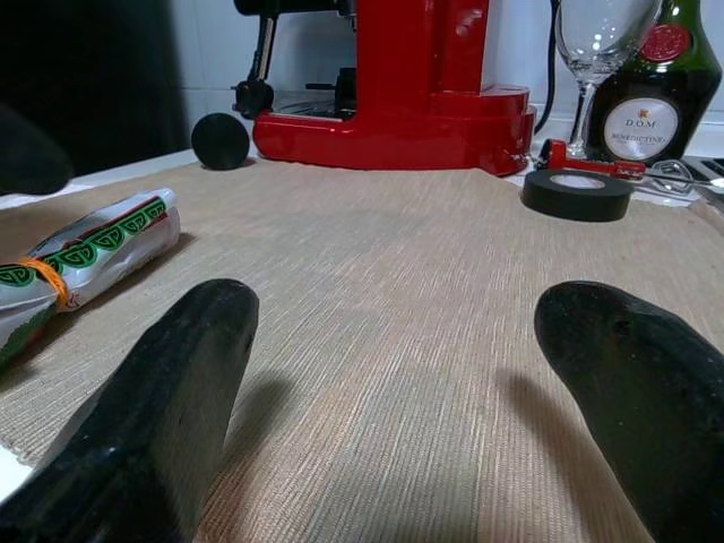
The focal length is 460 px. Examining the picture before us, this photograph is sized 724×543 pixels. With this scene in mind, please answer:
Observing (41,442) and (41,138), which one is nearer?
(41,442)

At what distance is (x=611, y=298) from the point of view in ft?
0.270

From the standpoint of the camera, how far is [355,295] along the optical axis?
183mm

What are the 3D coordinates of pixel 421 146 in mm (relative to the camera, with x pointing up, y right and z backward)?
(99, 48, -375)

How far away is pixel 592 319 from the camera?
0.084m

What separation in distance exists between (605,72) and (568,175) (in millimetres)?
134

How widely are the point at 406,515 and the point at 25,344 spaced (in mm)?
131

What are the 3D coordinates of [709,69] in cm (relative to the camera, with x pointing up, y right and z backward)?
(16.3, 28.7, -37.3)

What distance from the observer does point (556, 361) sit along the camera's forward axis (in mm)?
100

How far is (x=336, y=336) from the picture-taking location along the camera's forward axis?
0.155 m

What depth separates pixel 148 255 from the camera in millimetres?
208

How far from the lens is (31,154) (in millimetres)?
153

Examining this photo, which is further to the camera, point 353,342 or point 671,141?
point 671,141

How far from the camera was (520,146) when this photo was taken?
0.398m

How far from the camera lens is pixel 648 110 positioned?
384 millimetres

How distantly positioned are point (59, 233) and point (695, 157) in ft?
1.672

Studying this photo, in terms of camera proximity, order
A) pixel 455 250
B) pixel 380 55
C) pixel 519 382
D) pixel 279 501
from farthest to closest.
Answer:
pixel 380 55, pixel 455 250, pixel 519 382, pixel 279 501

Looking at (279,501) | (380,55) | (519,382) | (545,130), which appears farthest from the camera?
(545,130)

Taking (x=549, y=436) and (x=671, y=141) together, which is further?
(x=671, y=141)

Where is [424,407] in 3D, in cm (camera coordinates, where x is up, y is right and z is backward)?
(-3.9, 1.7, -12.5)

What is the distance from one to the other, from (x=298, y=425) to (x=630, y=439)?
0.249ft

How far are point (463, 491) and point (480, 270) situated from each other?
119 mm

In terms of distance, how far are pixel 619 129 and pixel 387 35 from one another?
0.723ft
